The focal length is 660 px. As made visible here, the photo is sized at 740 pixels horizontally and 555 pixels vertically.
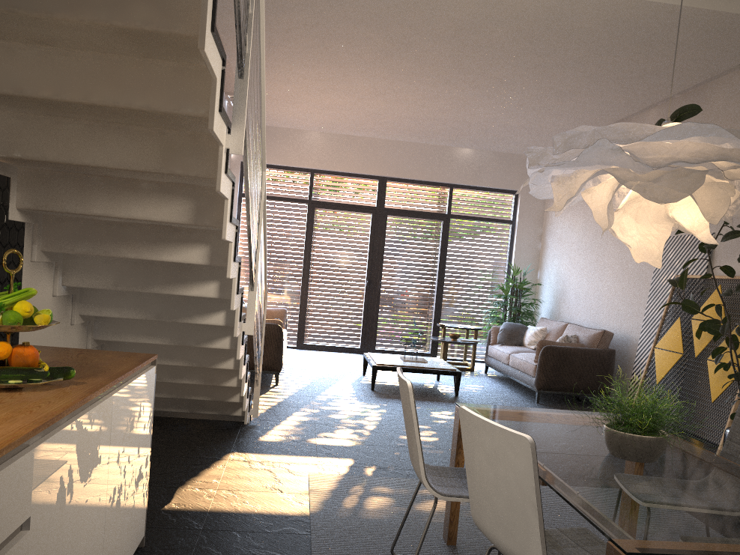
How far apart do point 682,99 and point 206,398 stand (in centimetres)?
586

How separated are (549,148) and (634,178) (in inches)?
12.1

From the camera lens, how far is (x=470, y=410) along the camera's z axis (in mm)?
2143

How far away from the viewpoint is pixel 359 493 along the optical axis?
394cm

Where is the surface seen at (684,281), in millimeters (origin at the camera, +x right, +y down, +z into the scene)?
(2729, 34, 5752)

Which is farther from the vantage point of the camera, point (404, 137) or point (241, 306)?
point (404, 137)

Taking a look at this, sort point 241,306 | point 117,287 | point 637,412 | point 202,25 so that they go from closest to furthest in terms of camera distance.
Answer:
point 202,25 → point 637,412 → point 117,287 → point 241,306

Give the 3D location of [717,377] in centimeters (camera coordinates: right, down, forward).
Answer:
(301, 86, 570)

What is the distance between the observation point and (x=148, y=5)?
198 centimetres

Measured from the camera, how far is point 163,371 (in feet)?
15.0

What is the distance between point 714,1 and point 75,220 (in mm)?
4530

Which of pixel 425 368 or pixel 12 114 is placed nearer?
pixel 12 114

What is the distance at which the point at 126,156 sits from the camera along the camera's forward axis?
2.55 metres

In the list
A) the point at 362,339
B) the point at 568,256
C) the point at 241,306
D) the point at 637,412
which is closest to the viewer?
the point at 637,412

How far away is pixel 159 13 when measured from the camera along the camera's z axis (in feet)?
6.51

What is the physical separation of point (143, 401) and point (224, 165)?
1040 millimetres

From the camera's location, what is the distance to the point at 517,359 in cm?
838

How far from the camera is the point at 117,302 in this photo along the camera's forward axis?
3691mm

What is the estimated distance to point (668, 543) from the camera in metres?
1.65

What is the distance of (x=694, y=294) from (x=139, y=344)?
5135 millimetres

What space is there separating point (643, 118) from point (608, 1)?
3553 mm

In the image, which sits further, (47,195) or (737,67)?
(737,67)

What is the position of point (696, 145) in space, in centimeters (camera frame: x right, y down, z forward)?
(109, -44, 223)
